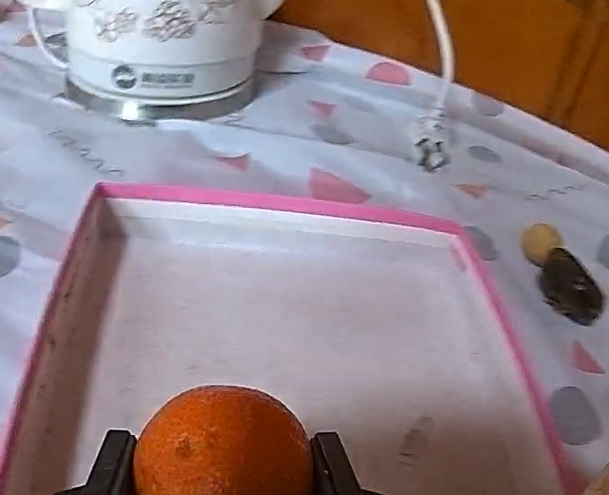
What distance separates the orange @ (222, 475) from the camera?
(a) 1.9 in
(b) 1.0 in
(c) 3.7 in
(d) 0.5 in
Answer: c
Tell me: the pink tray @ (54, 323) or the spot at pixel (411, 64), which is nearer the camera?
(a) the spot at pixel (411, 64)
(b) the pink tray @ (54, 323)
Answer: b
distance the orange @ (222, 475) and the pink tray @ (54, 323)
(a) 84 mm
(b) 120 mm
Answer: b
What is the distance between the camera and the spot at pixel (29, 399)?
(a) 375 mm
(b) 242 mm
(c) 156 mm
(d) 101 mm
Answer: c
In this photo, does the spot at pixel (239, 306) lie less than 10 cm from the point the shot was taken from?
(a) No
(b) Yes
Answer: a
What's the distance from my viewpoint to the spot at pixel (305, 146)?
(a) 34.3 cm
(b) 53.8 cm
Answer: a
